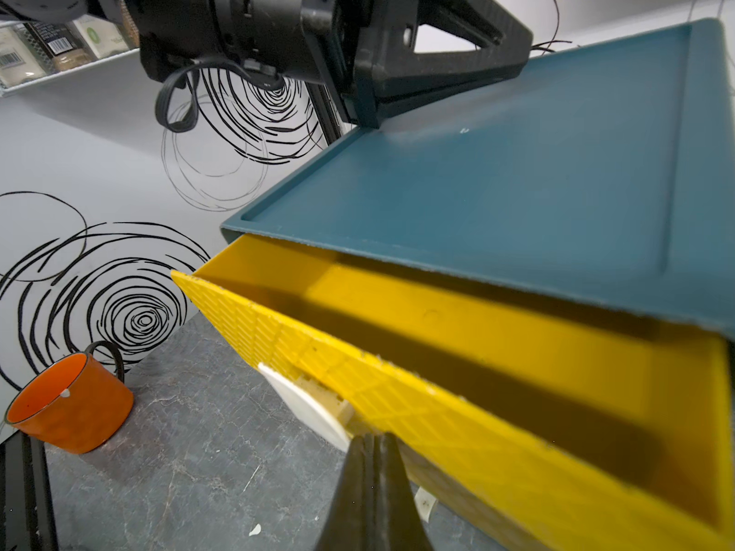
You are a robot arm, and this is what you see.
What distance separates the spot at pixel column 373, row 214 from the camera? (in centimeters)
12.4cm
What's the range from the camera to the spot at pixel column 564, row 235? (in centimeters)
7.9cm
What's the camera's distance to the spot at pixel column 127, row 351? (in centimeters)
54.1cm
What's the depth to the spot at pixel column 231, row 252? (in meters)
0.179m
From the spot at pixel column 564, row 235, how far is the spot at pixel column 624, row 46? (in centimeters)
15.7cm
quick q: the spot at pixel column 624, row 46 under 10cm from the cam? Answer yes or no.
No
